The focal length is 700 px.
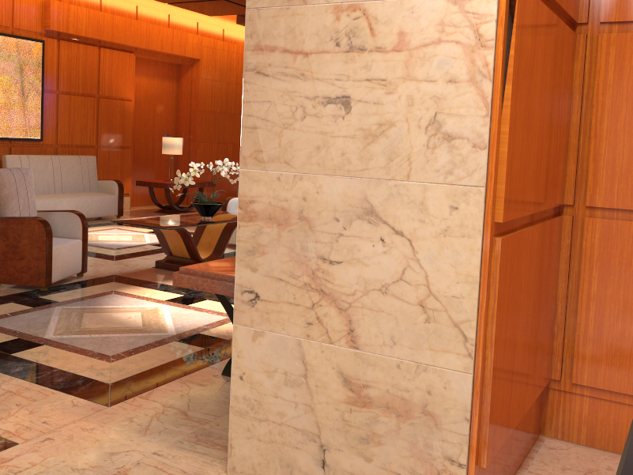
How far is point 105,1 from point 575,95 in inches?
373

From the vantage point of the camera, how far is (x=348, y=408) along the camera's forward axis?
250 cm

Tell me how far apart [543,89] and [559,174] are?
552 millimetres

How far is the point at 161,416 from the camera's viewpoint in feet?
10.9

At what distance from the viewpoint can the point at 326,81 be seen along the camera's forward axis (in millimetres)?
2418

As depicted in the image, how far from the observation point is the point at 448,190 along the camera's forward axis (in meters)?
2.24

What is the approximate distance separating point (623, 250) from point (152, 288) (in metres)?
4.05

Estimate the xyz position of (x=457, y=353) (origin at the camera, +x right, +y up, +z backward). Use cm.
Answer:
(45, -37, -229)

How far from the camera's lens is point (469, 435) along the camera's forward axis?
230cm

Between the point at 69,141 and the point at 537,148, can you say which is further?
the point at 69,141

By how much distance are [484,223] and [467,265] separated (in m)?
0.15

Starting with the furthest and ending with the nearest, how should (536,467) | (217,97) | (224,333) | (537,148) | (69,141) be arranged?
(217,97) → (69,141) → (224,333) → (536,467) → (537,148)

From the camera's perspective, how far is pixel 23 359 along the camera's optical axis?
4.03 meters

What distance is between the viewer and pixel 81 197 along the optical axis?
392 inches

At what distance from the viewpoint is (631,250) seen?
9.95ft

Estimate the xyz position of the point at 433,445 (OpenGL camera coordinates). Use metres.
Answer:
(0.38, -0.68, -2.36)

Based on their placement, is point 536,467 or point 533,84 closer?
point 533,84

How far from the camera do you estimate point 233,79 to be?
13737 mm

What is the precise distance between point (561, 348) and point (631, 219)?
656mm

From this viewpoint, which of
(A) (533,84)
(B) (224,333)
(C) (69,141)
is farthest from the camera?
(C) (69,141)

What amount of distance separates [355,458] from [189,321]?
2.73 metres

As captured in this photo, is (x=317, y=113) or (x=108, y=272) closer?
(x=317, y=113)

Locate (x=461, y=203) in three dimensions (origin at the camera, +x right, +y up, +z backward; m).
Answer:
(0.46, 0.11, -2.23)
